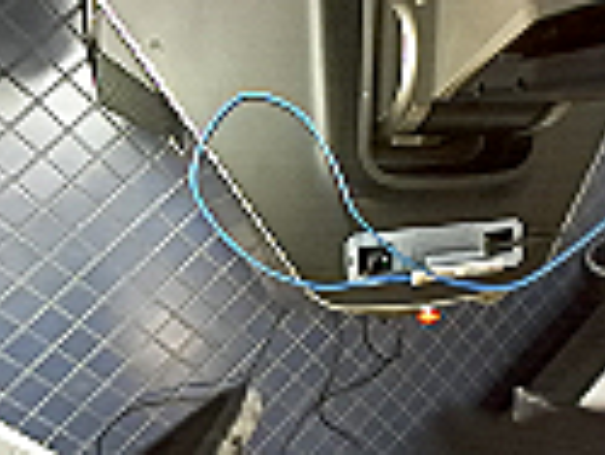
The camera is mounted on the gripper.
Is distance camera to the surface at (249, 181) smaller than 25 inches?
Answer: yes
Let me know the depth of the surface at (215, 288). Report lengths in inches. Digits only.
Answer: 30
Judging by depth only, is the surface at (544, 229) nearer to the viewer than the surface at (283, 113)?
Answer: no
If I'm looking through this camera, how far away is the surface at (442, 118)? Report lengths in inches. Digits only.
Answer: 15
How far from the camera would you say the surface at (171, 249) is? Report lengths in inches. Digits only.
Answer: 28
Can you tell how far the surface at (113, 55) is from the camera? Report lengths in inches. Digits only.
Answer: 15
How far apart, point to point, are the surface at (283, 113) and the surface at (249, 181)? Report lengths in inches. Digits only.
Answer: 3
